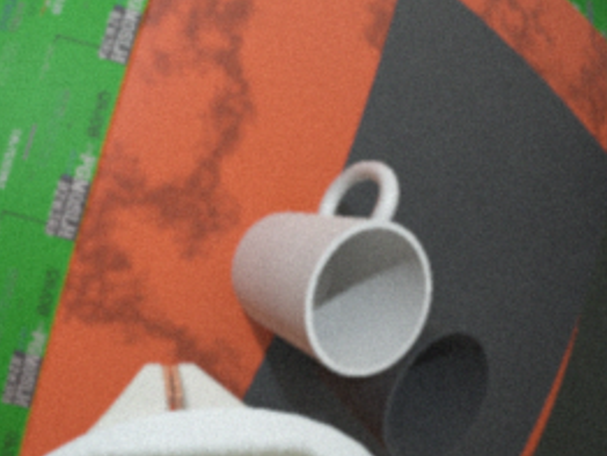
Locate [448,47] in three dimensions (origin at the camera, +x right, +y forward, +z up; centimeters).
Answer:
(13.0, 39.5, 14.6)

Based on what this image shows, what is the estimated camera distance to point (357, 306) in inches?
12.22

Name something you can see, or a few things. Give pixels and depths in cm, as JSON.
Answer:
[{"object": "mug", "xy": [350, 288], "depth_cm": 32.4}]

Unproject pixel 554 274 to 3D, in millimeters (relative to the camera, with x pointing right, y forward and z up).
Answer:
(269, 484, -47)

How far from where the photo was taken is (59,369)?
26.9 cm

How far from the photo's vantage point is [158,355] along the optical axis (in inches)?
11.74

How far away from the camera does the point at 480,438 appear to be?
0.454 meters

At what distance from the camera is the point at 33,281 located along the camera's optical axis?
84.6cm

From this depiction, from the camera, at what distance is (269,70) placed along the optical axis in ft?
1.052

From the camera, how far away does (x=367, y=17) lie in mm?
356

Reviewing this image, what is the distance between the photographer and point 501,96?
0.429 meters
